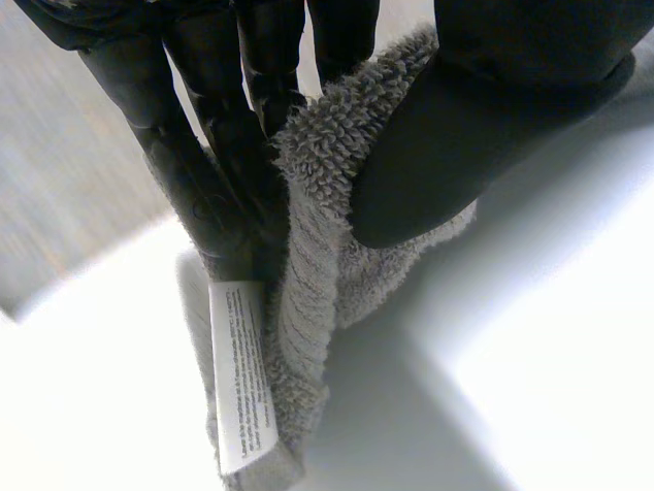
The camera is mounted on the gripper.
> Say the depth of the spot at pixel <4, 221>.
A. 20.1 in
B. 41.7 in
A
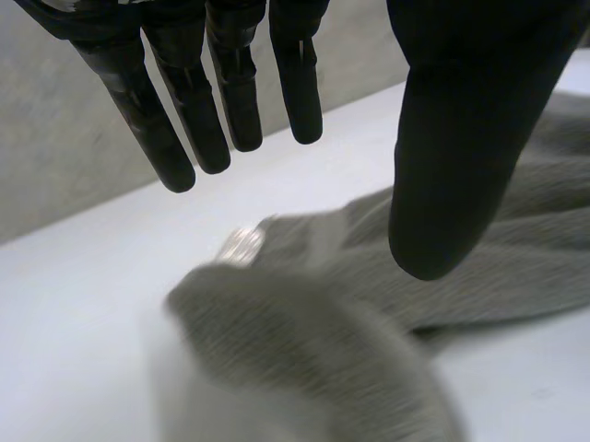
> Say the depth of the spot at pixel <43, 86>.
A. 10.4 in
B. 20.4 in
B
